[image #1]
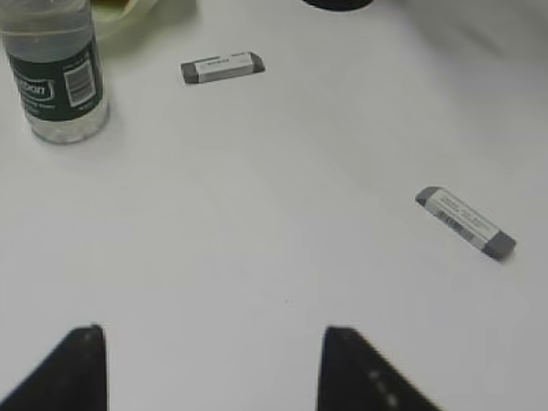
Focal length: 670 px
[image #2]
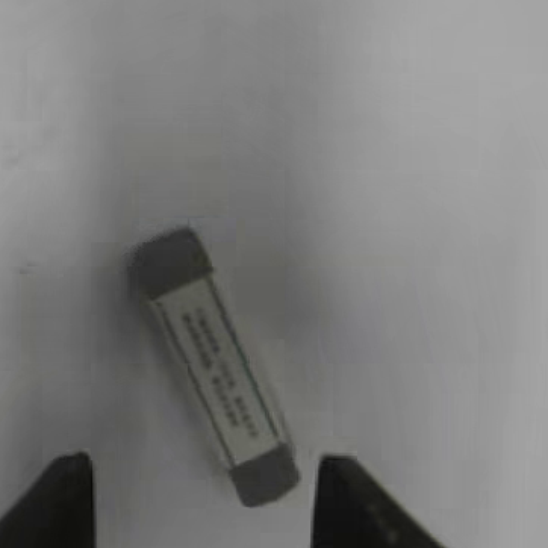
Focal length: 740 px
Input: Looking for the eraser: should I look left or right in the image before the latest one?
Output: right
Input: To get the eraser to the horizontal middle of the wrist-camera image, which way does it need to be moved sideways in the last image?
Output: right
